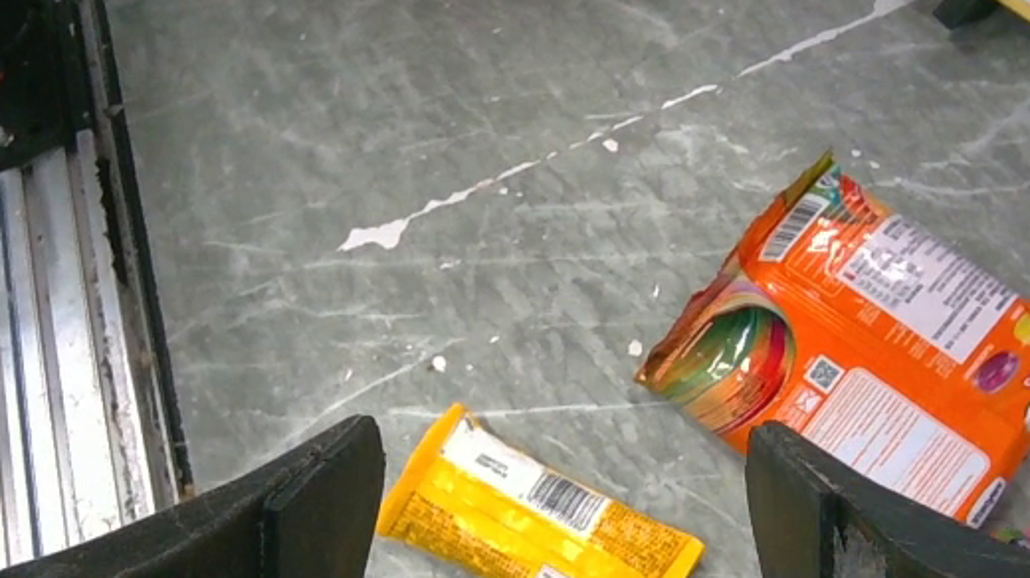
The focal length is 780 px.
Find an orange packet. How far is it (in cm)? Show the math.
Position in the image: (876, 347)
Opposite edges: (724, 266), (1026, 451)
Apparent span = sqrt((1026 - 724)**2 + (451 - 266)**2) = 354 px
True span ~ 14.0 cm
Depth = focal length * true span / apparent span = 780 * 14.0 / 354 = 30.8 cm
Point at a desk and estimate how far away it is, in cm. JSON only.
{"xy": [341, 129], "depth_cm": 43.5}
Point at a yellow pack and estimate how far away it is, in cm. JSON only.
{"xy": [539, 535], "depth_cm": 31.9}
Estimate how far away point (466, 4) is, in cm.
45.2
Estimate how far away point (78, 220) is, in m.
0.45
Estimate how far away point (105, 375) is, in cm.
40.6
